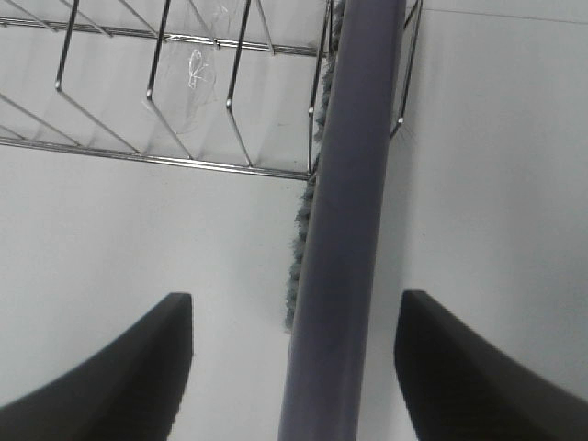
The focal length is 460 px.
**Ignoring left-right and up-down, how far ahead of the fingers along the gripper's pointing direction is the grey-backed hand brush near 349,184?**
3.7 in

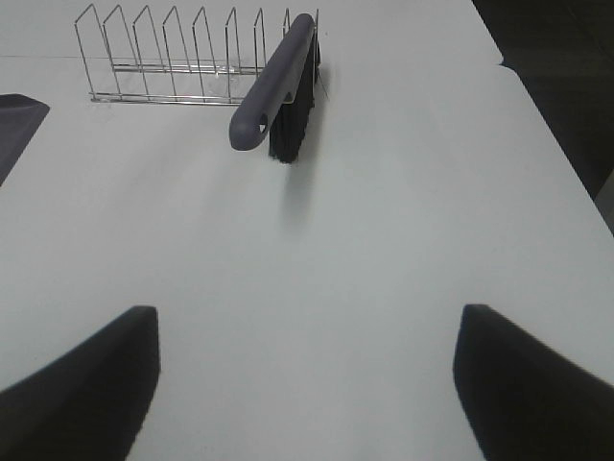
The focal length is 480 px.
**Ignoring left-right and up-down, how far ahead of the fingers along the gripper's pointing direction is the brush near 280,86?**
13.9 in

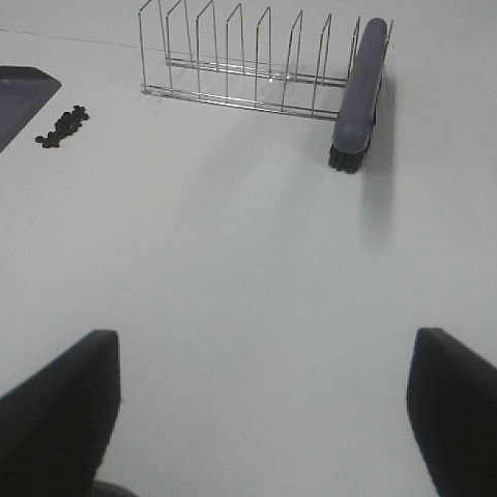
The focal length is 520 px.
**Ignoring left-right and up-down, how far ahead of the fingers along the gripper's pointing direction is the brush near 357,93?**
16.6 in

